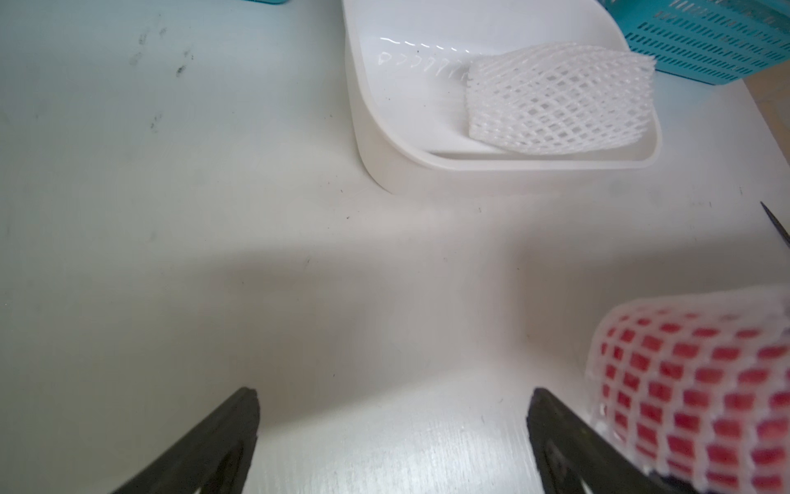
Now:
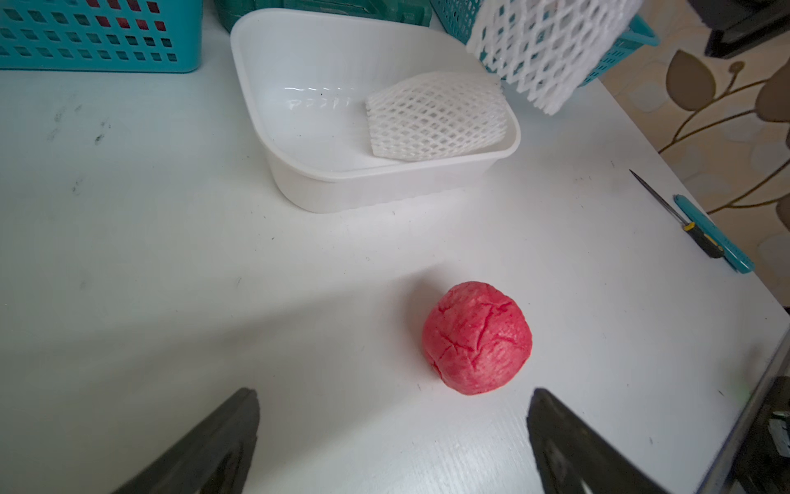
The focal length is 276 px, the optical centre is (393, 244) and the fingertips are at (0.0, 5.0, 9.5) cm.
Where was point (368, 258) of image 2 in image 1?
[445, 259]
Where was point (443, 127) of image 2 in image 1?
[568, 117]
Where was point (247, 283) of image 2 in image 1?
[315, 265]
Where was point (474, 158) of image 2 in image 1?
[598, 165]
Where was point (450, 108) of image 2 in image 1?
[584, 95]
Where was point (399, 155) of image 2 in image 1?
[500, 142]
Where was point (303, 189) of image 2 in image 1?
[386, 165]
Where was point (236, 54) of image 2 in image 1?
out of view
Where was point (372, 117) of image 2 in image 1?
[481, 91]
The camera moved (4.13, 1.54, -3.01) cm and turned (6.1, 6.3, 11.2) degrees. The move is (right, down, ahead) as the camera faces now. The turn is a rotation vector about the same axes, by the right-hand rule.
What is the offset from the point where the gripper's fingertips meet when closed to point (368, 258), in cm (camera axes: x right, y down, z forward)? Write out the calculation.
In image 1: (445, 259)
Lens distortion: small
With the camera's turn undone = (445, 259) rotated by (-6.1, -6.3, -11.2) degrees = (419, 281)
Shift in x = 419 - 368 = 51 px
Pixels from centre = 419 - 393 = 26 px
Depth = (focal length · move right - pixels from centre · move ahead) / shift = (276 · 4.13 - 26 · (-3.01)) / 51 = (1139.88 - (-78.26)) / 51 = 1218.14 / 51 = 23.9 cm
Right of the camera = (x - centre x) · depth / focal length = (368 - 393) · 23.9 / 276 = -2.2 cm
Down from the camera = (y - centre y) · depth / focal length = (258 - 244) · 23.9 / 276 = 1.2 cm
From the fingertips = (right, down, depth) - fingertips = (-2.2, 1.2, 23.9) - (0.0, 5.0, 9.5) = (-2.2, -3.8, 14.4) cm
Between the fingers? no
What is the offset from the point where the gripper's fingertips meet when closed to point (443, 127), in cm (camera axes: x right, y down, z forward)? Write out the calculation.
In image 1: (568, 117)
Lens distortion: small
With the camera's turn undone = (568, 117) rotated by (-6.1, -6.3, -11.2) degrees = (500, 131)
Shift in x = 500 - 443 = 57 px
Pixels from centre = 500 - 393 = 107 px
Depth = (focal length · move right - pixels from centre · move ahead) / shift = (276 · 4.13 - 107 · (-3.01)) / 57 = (1139.88 - (-322.07)) / 57 = 1461.95 / 57 = 25.6 cm
Right of the camera ≈ 4.6 cm
Down from the camera ≈ -10.2 cm
From the fingertips = (right, down, depth) - fingertips = (4.6, -10.2, 25.6) - (0.0, 5.0, 9.5) = (4.6, -15.2, 16.1) cm
Between the fingers? no
